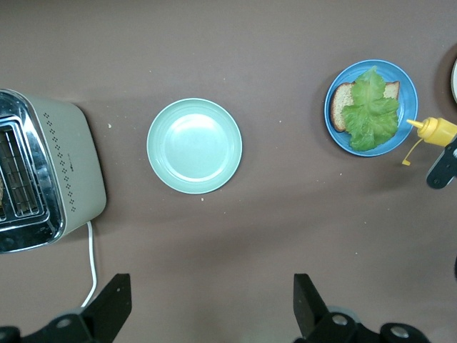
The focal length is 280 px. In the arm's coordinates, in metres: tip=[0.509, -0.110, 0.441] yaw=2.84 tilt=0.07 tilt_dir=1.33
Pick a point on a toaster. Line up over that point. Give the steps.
Toaster: pixel (51, 182)
Where the gripper would land: (225, 170)
Gap right in the image: about -0.266 m
Gap up in the image: about 0.014 m (as if seen from straight overhead; perspective puts the point's pixel below the landing spot)
Image right, in the arm's axes = (cos(yaw), sin(yaw)) = (cos(2.84), sin(2.84)) = (-0.955, 0.297)
Image up, in the arm's axes = (-sin(yaw), cos(yaw)) = (-0.297, -0.955)
Move = gap right * image right + gap up * image up = -0.266 * (-0.955, 0.297) + 0.014 * (-0.297, -0.955) = (0.250, -0.092) m
Goal = tip + move = (0.509, -0.110) + (0.250, -0.092) = (0.759, -0.202) m
Distance to move = sqrt(0.250^2 + (-0.092)^2) = 0.266 m
Lined up already (within 0.02 m)? 0.266 >= 0.02, so no
